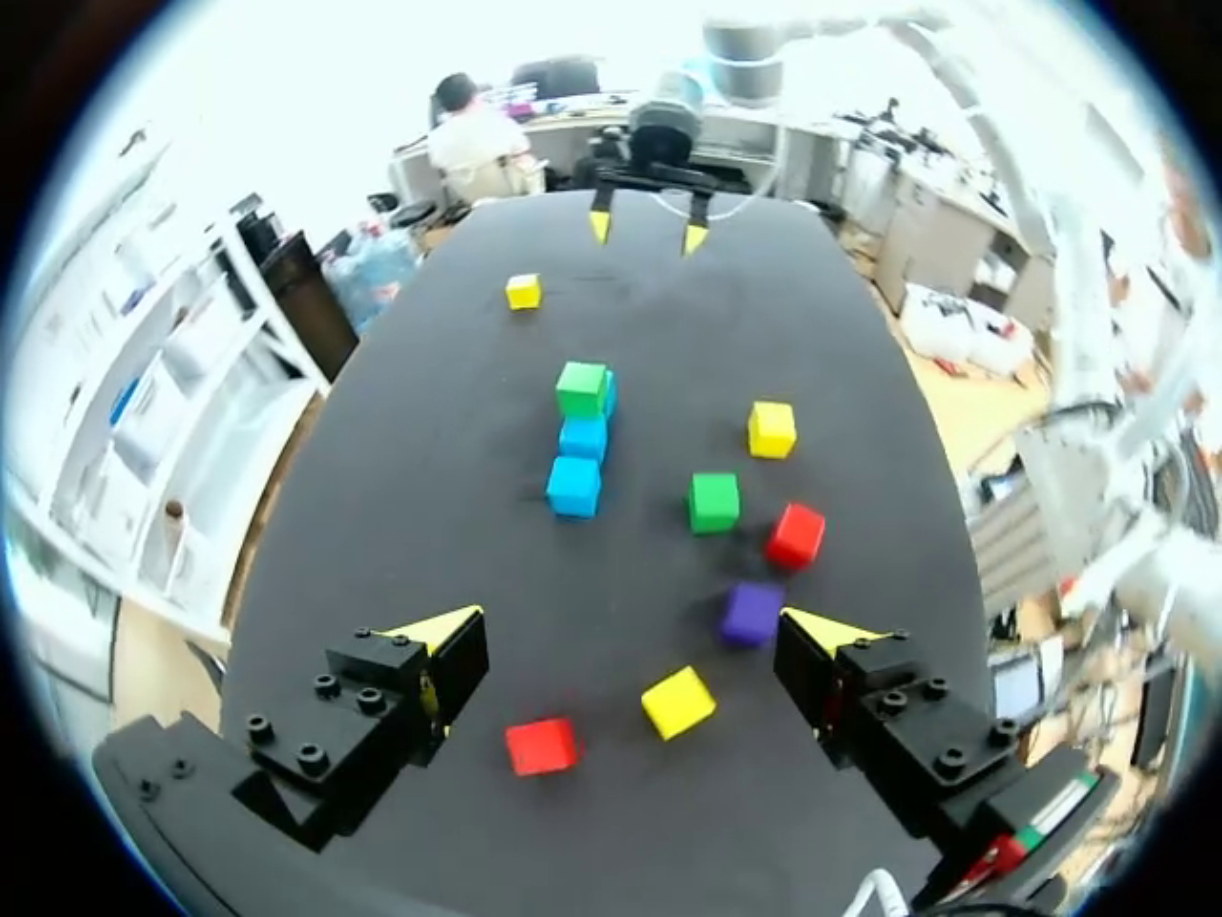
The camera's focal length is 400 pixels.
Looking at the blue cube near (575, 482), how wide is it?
3.5 centimetres.
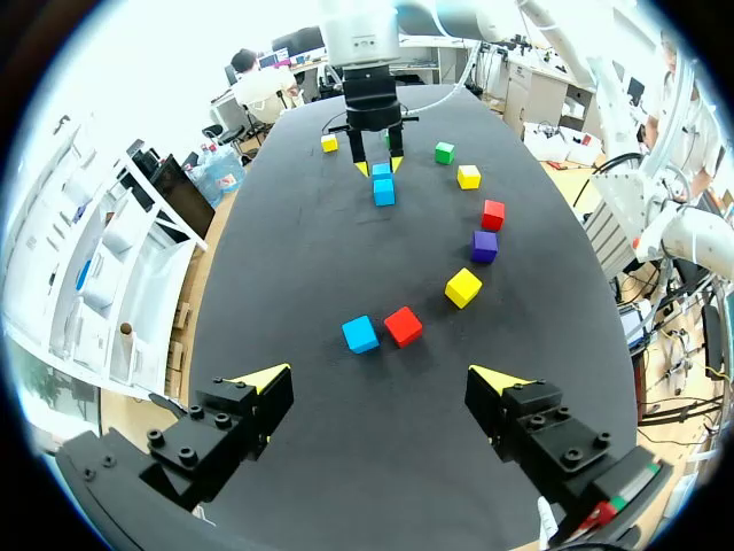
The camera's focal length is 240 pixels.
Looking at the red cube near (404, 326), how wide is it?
3.2 centimetres.
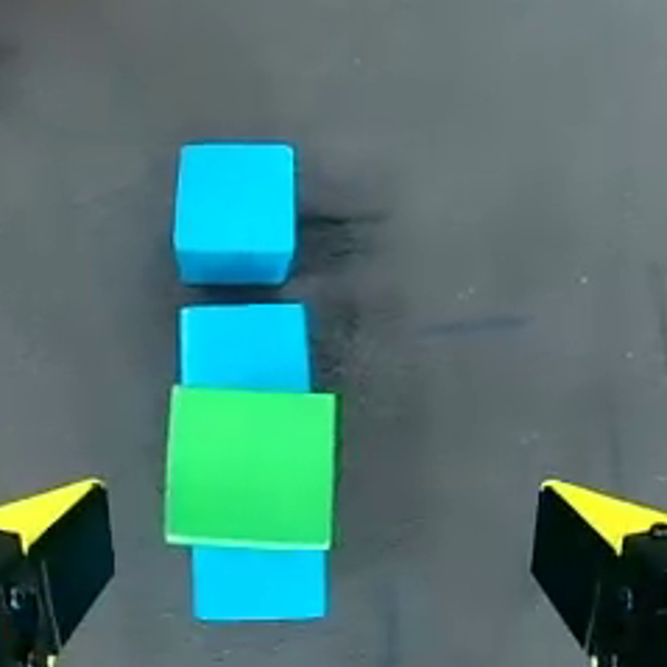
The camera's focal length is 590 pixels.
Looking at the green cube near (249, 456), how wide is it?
3.0 centimetres.
